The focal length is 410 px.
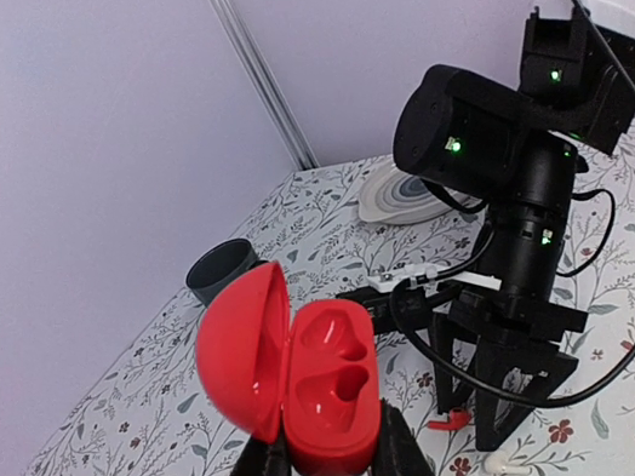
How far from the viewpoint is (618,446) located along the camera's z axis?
7.70 inches

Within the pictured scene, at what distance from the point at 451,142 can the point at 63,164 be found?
54.2cm

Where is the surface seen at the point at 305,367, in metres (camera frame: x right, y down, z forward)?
(-0.003, 0.030, 0.092)

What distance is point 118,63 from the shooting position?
578mm

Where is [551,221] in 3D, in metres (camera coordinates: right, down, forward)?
(0.144, -0.009, 0.226)

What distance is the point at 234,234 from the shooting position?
75.2 centimetres

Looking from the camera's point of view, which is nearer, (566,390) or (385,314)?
(385,314)

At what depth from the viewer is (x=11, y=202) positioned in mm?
458

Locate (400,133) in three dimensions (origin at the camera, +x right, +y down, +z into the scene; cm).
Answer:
(5.1, -6.4, 24.5)

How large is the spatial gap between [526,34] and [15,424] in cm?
72.4

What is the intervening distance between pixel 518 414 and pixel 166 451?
0.342 metres

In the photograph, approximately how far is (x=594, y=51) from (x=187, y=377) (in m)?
0.506

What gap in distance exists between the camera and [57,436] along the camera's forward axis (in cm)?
46.7

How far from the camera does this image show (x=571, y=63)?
19.7cm

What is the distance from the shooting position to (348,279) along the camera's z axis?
48.8 cm

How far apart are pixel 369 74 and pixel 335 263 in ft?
1.244

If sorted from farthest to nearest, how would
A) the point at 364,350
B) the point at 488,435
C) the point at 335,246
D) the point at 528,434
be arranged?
the point at 335,246
the point at 528,434
the point at 488,435
the point at 364,350

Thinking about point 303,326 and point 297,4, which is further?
point 297,4

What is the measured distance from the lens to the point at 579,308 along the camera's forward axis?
298mm

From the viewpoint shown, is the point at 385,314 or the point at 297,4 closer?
the point at 385,314

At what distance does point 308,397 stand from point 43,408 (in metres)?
0.586

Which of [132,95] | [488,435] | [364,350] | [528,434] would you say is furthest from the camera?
[132,95]

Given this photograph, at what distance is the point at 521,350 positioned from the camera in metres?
0.202
